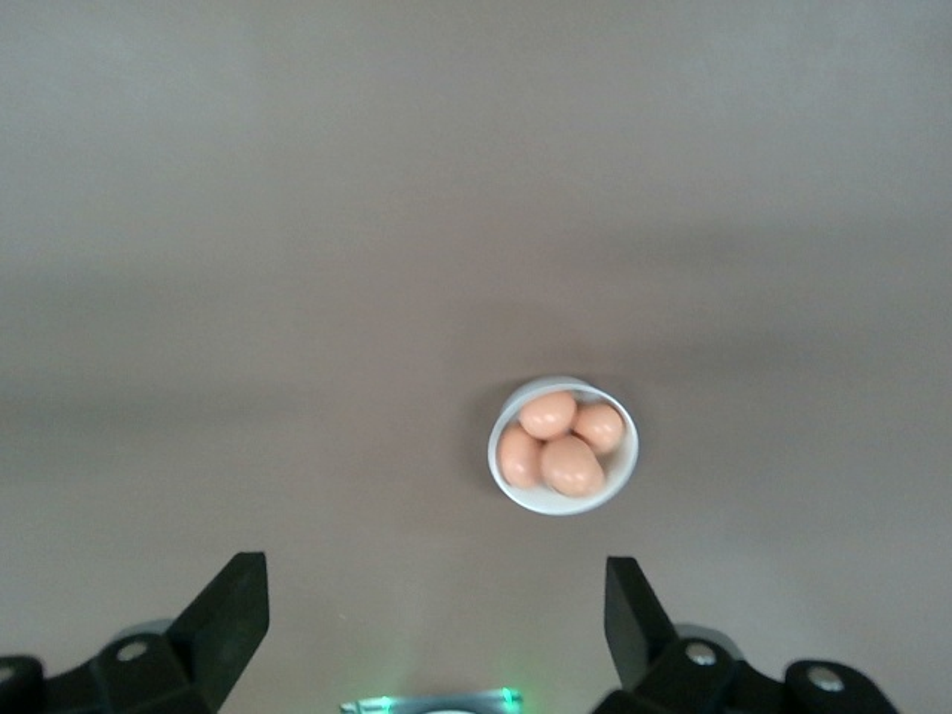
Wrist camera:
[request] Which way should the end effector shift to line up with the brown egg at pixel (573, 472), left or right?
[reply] right
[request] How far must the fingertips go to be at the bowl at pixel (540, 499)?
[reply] 33.6 centimeters
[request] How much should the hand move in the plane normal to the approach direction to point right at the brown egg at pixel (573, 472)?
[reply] right by 8.4 centimeters and down by 5.7 centimeters
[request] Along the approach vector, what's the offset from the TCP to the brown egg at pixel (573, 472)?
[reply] 26.5 centimeters
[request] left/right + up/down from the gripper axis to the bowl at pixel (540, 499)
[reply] right by 6.6 centimeters and down by 9.6 centimeters
